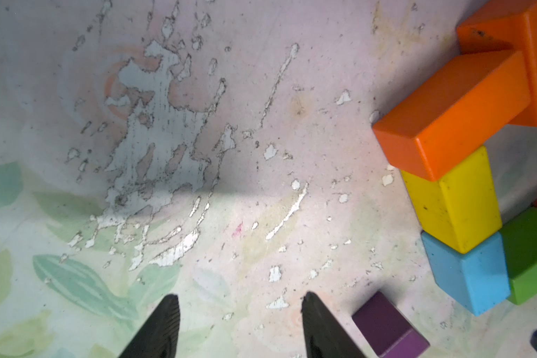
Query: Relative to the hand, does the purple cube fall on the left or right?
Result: Right.
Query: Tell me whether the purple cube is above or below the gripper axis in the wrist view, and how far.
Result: 7.6 cm down.
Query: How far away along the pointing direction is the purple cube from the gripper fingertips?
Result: 2.2 cm.
